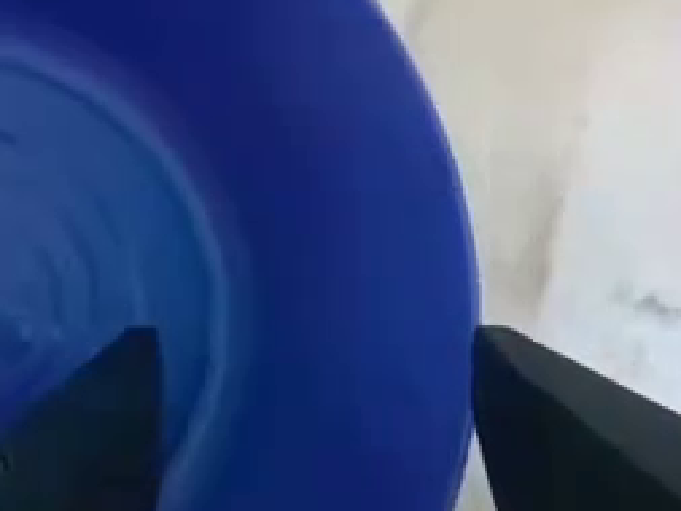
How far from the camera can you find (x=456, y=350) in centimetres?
10.2

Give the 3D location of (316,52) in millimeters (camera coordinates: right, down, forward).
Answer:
(-3, -26, 111)

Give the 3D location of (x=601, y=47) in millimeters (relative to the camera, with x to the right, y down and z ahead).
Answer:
(47, -38, 165)

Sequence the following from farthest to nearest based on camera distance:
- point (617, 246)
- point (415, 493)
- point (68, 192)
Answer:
point (617, 246), point (68, 192), point (415, 493)

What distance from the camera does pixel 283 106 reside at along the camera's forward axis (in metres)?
0.116

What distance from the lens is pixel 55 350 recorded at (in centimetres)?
12.2

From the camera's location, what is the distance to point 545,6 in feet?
0.545

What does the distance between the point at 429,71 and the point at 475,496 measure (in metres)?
0.074

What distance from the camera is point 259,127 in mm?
119

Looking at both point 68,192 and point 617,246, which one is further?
point 617,246

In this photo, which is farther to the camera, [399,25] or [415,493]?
[399,25]

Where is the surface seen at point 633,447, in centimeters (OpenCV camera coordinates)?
(2.4, 1.6, 7.7)

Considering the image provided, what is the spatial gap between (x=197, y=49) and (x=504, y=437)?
0.064 metres

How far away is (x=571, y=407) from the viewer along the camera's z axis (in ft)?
0.279

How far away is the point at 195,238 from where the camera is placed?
12.7 cm

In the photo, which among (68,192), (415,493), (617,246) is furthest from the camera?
(617,246)

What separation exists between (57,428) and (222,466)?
0.048 m

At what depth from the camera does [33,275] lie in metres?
0.122

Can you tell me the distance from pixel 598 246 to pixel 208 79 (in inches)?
2.95

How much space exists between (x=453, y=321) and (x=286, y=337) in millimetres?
27

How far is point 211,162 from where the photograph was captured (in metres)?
0.124

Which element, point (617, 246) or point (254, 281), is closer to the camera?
point (254, 281)
